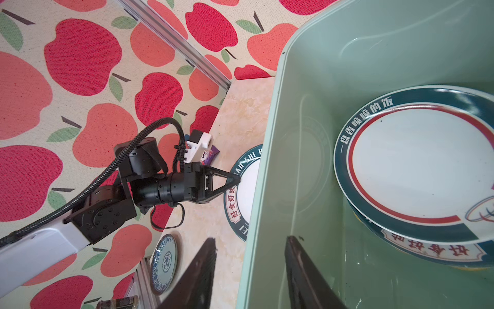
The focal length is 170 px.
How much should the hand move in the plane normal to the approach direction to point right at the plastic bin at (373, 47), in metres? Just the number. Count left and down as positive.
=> -0.143, -0.094
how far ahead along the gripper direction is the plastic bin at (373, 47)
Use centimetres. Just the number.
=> 16.0
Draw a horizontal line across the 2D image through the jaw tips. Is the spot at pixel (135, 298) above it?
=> no
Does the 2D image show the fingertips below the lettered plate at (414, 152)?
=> yes
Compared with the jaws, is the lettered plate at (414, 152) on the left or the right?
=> right
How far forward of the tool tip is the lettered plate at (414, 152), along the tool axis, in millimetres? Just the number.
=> 126
